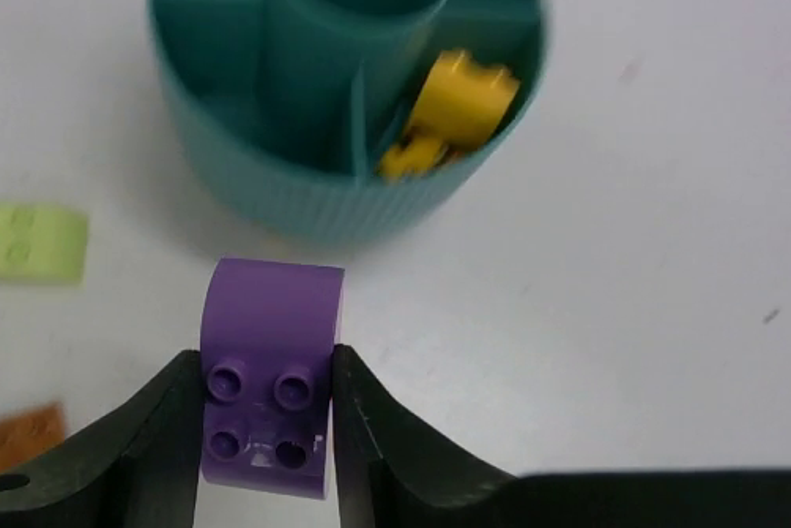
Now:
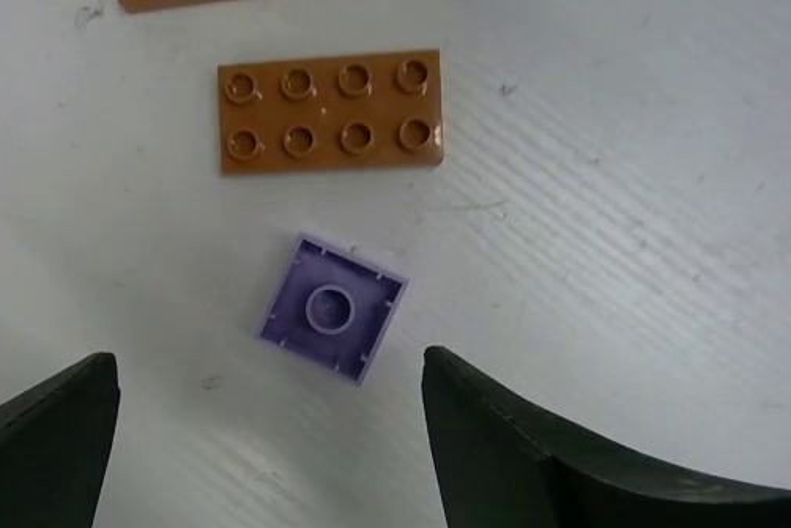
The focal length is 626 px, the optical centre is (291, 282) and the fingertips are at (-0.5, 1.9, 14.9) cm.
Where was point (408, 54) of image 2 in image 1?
[35, 413]
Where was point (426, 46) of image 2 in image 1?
[48, 401]
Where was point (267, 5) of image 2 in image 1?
out of view
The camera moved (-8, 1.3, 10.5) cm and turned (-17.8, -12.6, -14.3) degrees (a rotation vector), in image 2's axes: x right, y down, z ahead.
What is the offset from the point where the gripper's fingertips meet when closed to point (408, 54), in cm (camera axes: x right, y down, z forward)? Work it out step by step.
In image 1: (35, 413)
Lens distortion: small
With the camera's turn undone = (35, 413) rotated by (17.8, 12.6, 14.3) degrees = (186, 169)
Disparity in x = 186 − 408 = -222 px
Pixels from centre = 186 − 291 = -105 px
Depth = (focal length × move right − pixels from centre × move ahead) ÷ disparity = (626 × (-8) − (-105) × 10.5) ÷ (-222) = (-5008 − (-1102.5)) ÷ (-222) = -3905.5 ÷ (-222) = 17.6 cm
Right of the camera = (x − centre x) × depth ÷ focal length = (408 − 291) × 17.6 ÷ 626 = 3.3 cm
Down from the camera = (y − centre y) × depth ÷ focal length = (54 − 282) × 17.6 ÷ 626 = -6.4 cm
From the fingertips = (right, down, depth) − fingertips = (3.3, -6.4, 17.6) − (-0.5, 1.9, 14.9) = (3.8, -8.3, 2.7) cm
Between the fingers? no
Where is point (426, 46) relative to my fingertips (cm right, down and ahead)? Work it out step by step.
In image 1: (48, 401)
Lens distortion: small
With the camera's turn undone = (48, 401) rotated by (17.8, 12.6, 14.3) degrees = (199, 161)
Disparity in x = 199 − 426 = -227 px
Pixels from centre = 199 − 291 = -92 px
Depth = (focal length × move right − pixels from centre × move ahead) ÷ disparity = (626 × (-8) − (-92) × 10.5) ÷ (-227) = (-5008 − (-966)) ÷ (-227) = -4042 ÷ (-227) = 17.8 cm
Right of the camera = (x − centre x) × depth ÷ focal length = (426 − 291) × 17.8 ÷ 626 = 3.8 cm
Down from the camera = (y − centre y) × depth ÷ focal length = (46 − 282) × 17.8 ÷ 626 = -6.7 cm
From the fingertips = (right, down, depth) − fingertips = (3.8, -6.7, 17.8) − (-0.5, 1.9, 14.9) = (4.3, -8.6, 2.9) cm
Between the fingers? no
